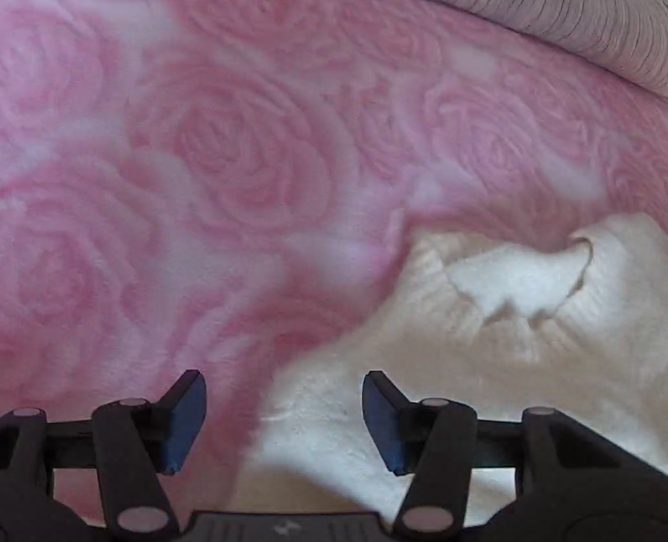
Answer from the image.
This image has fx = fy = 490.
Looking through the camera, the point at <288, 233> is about 238 mm away.
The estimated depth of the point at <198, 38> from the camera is 278 mm.
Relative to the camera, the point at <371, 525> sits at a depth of 62 mm.
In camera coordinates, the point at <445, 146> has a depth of 312 mm.
